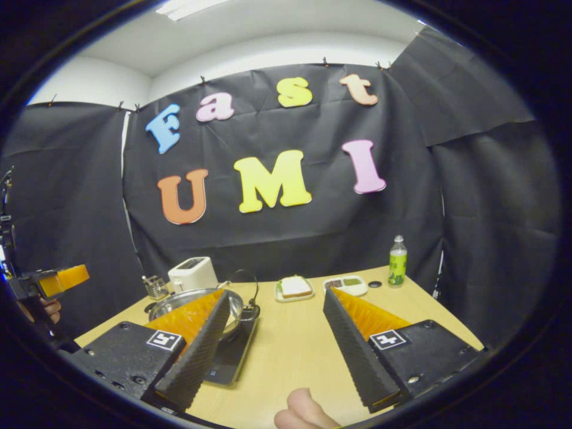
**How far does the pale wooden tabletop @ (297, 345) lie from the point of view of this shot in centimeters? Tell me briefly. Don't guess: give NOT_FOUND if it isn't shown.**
About 38.3 centimeters from the camera.

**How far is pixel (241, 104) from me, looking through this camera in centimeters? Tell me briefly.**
About 93.3 centimeters from the camera.

